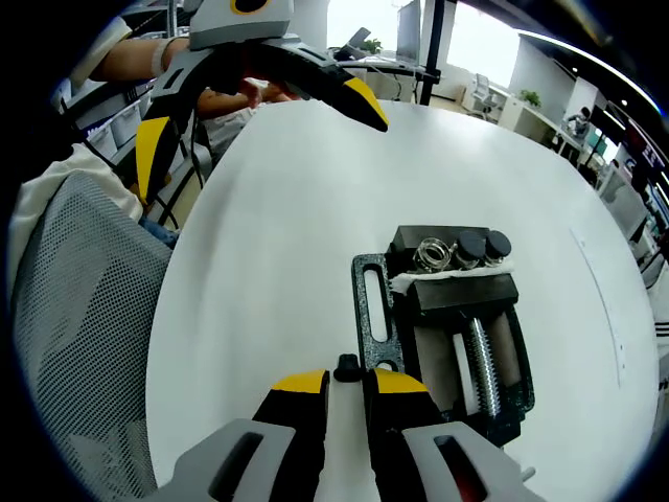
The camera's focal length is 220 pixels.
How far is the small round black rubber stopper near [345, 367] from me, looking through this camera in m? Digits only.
0.123
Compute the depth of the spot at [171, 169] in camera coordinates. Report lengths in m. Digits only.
1.255
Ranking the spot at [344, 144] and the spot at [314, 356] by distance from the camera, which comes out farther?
spot at [344, 144]
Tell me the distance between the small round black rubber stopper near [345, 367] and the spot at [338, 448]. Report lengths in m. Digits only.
0.057
